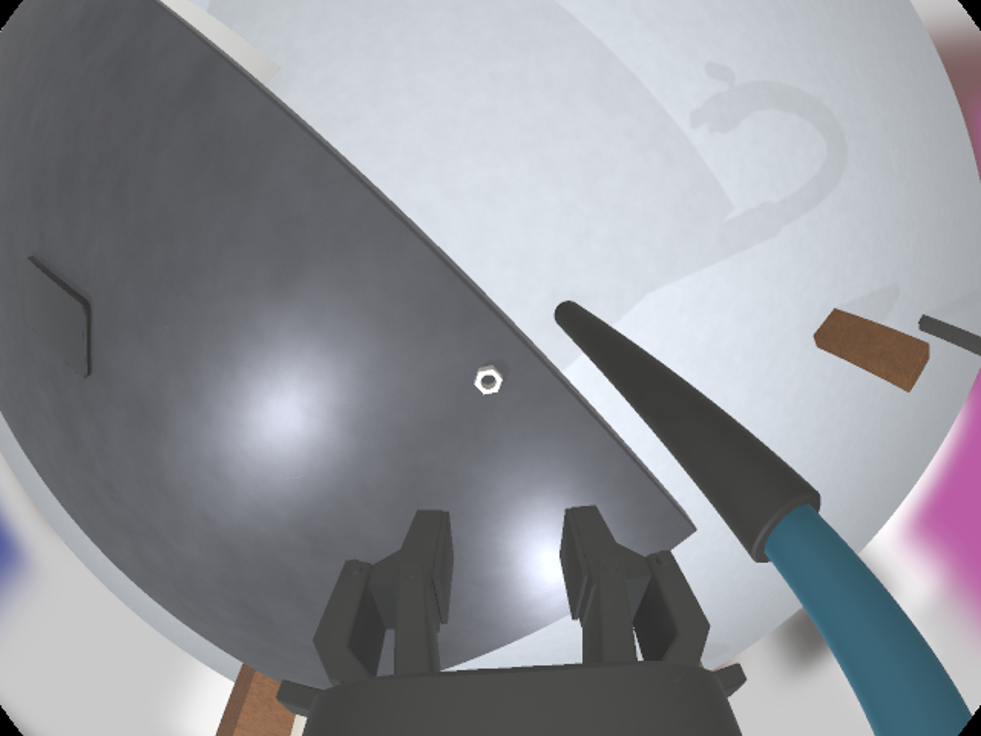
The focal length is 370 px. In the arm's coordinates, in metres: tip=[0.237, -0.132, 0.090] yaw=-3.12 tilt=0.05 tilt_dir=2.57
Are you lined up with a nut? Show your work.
Nut: at (491, 387)
Spot straight below the gripper: (492, 404)
Offset right in the picture: about -0.002 m
Offset up in the picture: about 0.013 m
Picture right, in the arm's axes = (cos(yaw), sin(yaw)) = (cos(-3.12), sin(-3.12)) = (-1.000, -0.022)
Picture up, in the arm's axes = (-sin(yaw), cos(yaw)) = (0.022, -1.000)
Move = offset right * picture right + offset up * picture up = -0.002 * (-1.000, -0.022) + 0.013 * (0.022, -1.000) = (0.002, -0.013) m
Target = tip + move = (0.237, -0.132) + (0.002, -0.013) = (0.239, -0.145) m
Length of the move = sqrt(0.002^2 + (-0.013)^2) = 0.013 m
Lined up (within 0.02 m)? 0.013 < 0.02, so yes
